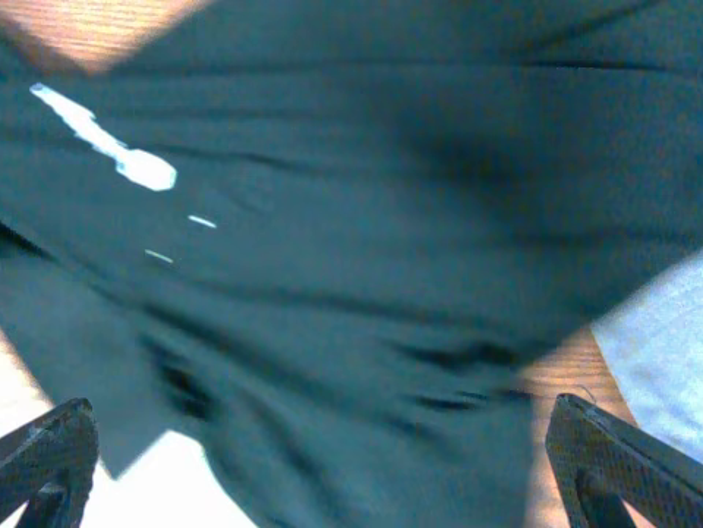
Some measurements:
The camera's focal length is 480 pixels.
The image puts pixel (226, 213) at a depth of 0.350 m.
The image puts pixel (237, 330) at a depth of 0.340 m.
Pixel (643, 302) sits 0.342 m from the camera.
